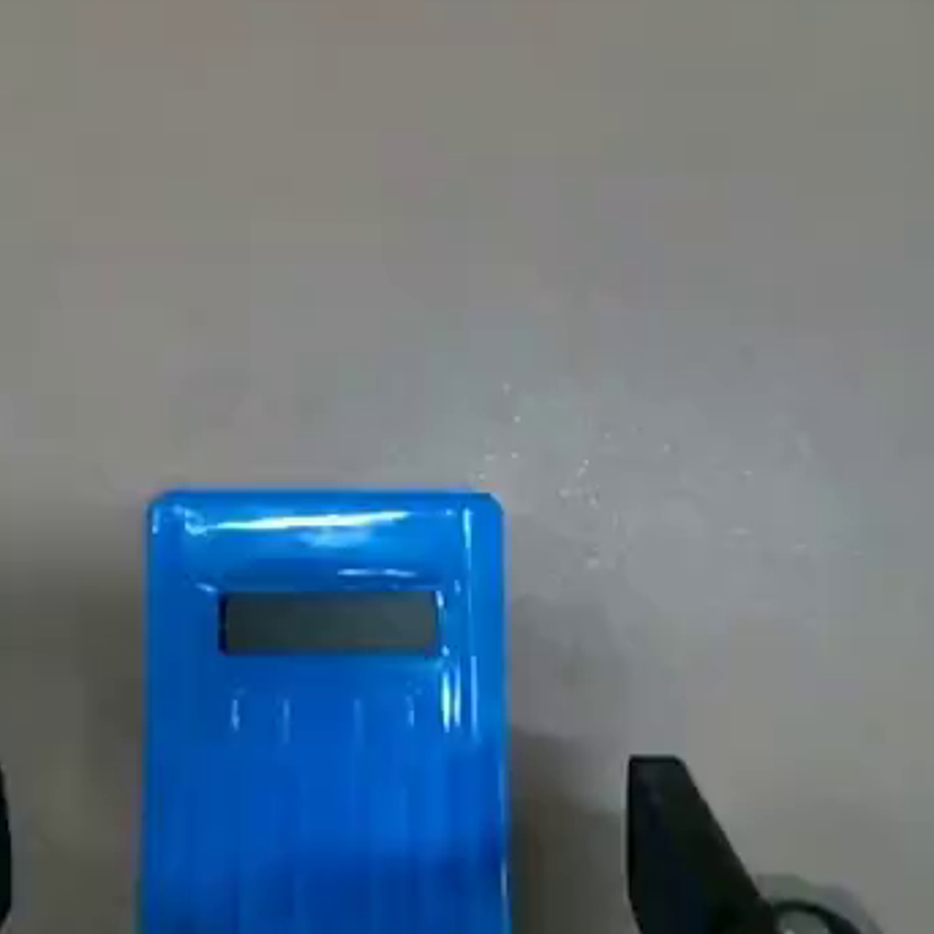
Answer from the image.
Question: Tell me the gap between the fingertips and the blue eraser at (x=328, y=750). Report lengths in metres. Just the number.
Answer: 0.02

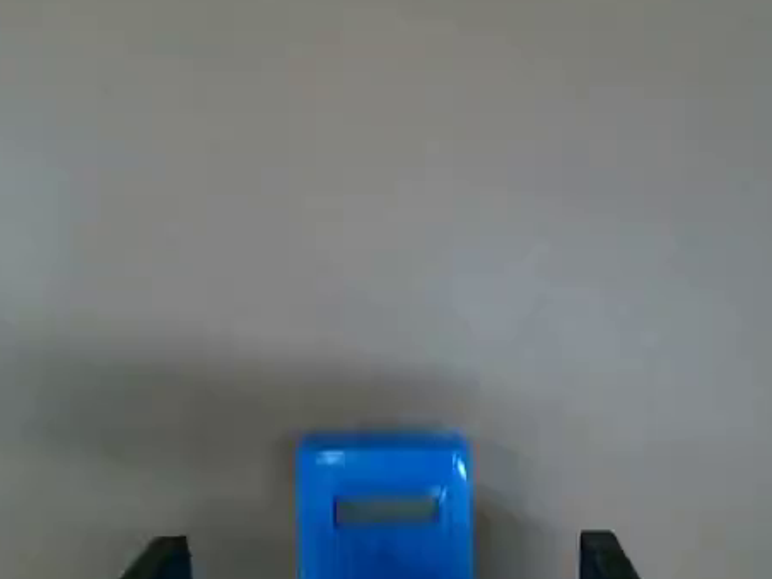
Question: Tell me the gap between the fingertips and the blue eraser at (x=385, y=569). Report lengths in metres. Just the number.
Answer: 0.04

